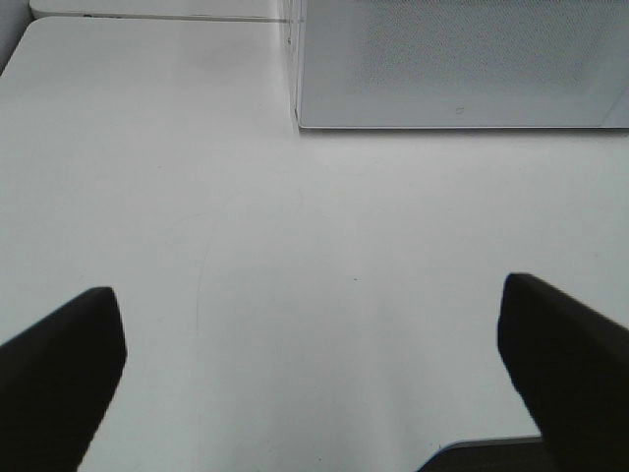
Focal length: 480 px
the spot at 172,338 z distance from camera: 37cm
Euclidean distance the spot at 419,270 to the spot at 145,457: 26cm
depth to the spot at 145,457: 32cm
